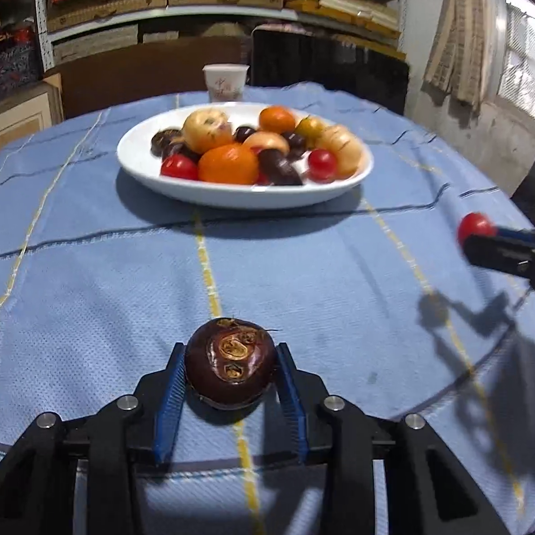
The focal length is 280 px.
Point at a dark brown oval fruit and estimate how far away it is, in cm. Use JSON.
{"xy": [230, 357], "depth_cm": 10.8}
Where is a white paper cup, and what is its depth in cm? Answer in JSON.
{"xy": [225, 79], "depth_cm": 34.3}
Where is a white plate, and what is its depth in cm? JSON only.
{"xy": [267, 195], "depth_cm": 17.1}
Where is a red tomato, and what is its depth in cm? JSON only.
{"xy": [177, 166], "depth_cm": 19.0}
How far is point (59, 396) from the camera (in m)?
0.119
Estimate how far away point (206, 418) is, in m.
0.119
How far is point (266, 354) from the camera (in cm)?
11.1
